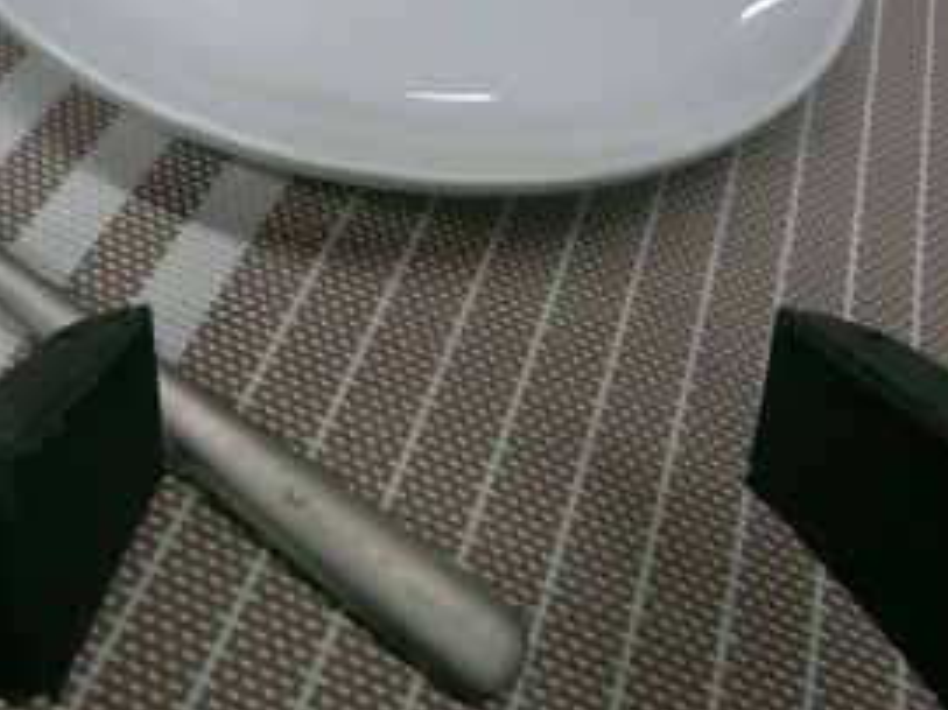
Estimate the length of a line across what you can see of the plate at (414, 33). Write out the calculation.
Physical size ≈ 14.9 cm
Opposite edges: (19, 34), (848, 34)
Apparent size = 848 - 19 = 829 px
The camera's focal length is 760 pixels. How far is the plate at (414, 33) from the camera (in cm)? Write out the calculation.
Distance from the camera = focal length * physical size / apparent size = 760 * 14.9 / 829 = 13.7 cm
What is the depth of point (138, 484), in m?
0.08
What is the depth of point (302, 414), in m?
0.12
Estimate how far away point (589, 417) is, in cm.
12.1
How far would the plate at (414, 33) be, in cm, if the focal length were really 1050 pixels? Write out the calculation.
Distance from the camera = focal length * physical size / apparent size = 1050 * 14.9 / 829 = 18.9 cm
